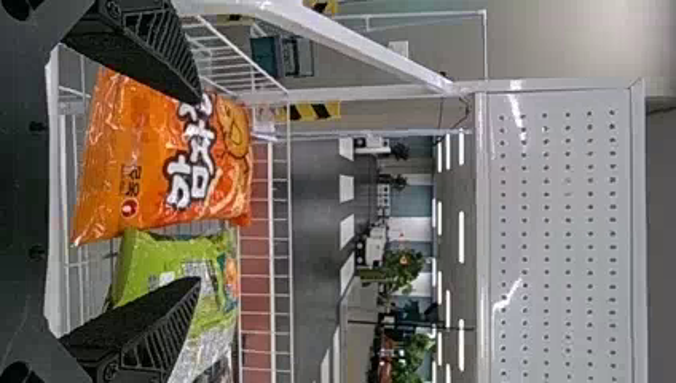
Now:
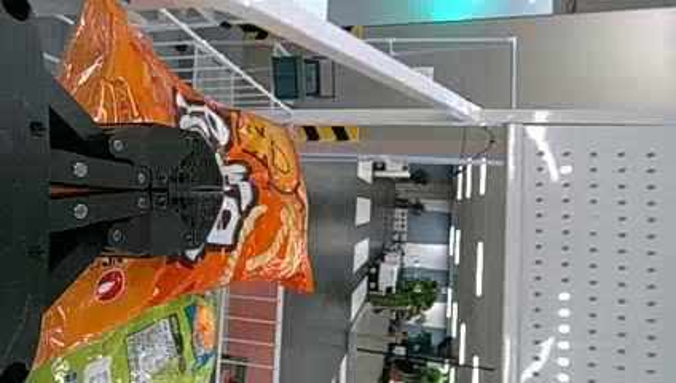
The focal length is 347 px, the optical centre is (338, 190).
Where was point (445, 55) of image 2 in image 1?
[420, 29]
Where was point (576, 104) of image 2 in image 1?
[544, 72]
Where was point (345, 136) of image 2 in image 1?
[325, 113]
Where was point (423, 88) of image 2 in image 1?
[403, 66]
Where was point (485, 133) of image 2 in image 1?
[461, 103]
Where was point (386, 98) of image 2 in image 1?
[365, 73]
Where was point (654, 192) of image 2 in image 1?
[592, 144]
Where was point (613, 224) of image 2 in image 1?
[561, 172]
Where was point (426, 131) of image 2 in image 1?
[404, 105]
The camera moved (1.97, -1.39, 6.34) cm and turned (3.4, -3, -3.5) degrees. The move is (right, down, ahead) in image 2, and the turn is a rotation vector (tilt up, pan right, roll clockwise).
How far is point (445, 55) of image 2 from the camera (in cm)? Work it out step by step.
Same point in image 1: (420, 29)
Lens distortion: small
Without the rotation = (420, 29) rotated by (-3.4, 3, 3.5) degrees = (446, 57)
Disparity in y = 57 - 55 = 2 px, too small to triangulate
Estimated depth ~ 199.9 cm
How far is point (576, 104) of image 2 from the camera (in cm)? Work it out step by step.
Same point in image 1: (544, 72)
Lens distortion: small
Without the rotation = (544, 72) rotated by (-3.4, 3, 3.5) degrees = (572, 104)
Disparity in x = 572 - 576 = -4 px, too small to triangulate
Estimated depth ~ 181.9 cm
